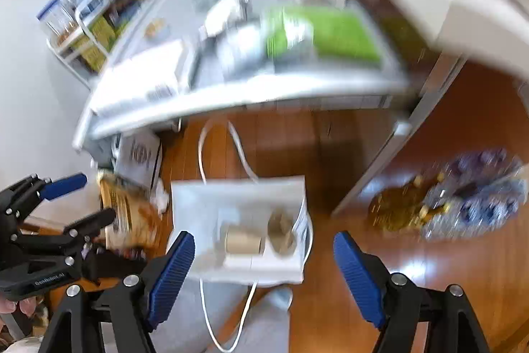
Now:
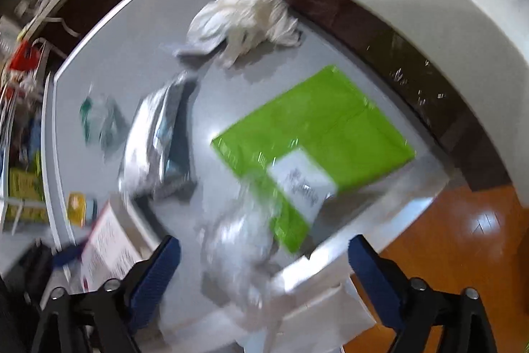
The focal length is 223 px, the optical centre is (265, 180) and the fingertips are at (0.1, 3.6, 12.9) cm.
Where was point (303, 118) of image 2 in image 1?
[319, 15]
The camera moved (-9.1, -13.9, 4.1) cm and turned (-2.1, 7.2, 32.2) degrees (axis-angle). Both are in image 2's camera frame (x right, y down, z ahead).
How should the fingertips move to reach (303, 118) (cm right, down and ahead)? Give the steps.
Same point in image 1: (319, 15)
Lens distortion: too large to triangulate
Depth ≈ 13.4 cm
Right of the camera = (x − centre x) × depth / focal length = (303 − 265) × 13.4 / 223 = 2.3 cm
Down from the camera = (y − centre y) × depth / focal length = (118 − 180) × 13.4 / 223 = -3.7 cm
Offset = (right, down, depth) − fingertips = (2.3, -3.7, 13.4) − (0.1, 3.6, 12.9) = (2.2, -7.3, 0.5) cm
Between the fingers? no
